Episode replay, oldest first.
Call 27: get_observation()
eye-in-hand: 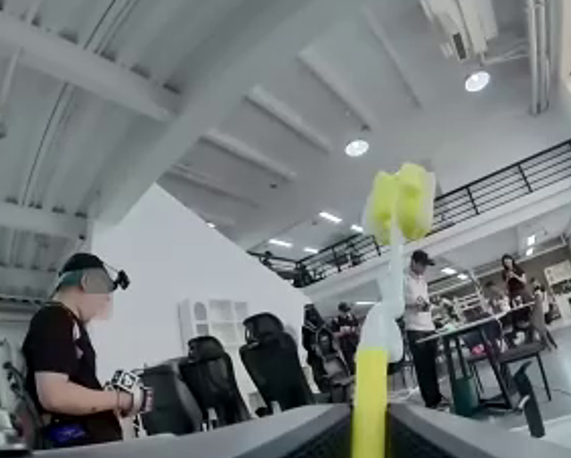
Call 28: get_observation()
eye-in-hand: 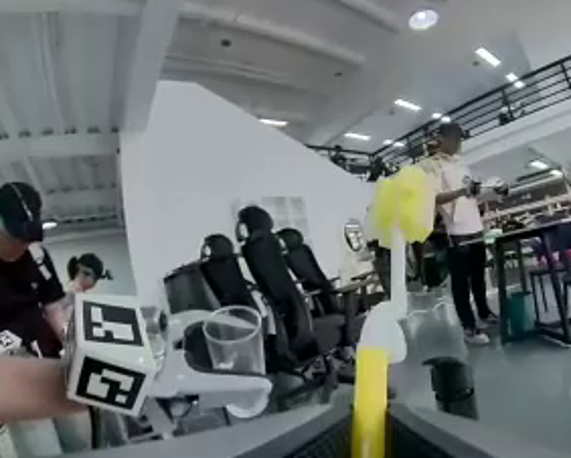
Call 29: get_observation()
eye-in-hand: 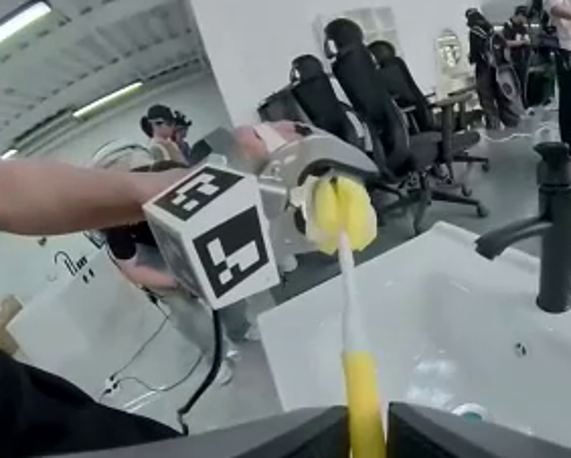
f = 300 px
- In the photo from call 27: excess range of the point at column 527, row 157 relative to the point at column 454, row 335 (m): 3.0
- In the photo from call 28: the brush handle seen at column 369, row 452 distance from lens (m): 0.1
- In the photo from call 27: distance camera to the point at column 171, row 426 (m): 2.1
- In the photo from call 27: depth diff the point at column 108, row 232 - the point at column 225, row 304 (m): -1.5
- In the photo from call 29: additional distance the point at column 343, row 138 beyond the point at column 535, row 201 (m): 0.6
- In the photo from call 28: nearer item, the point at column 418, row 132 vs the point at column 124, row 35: point at column 124, row 35
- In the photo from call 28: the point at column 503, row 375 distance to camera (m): 1.2
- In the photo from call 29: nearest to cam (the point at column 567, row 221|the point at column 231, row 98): point at column 567, row 221
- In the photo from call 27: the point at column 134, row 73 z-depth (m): 1.8
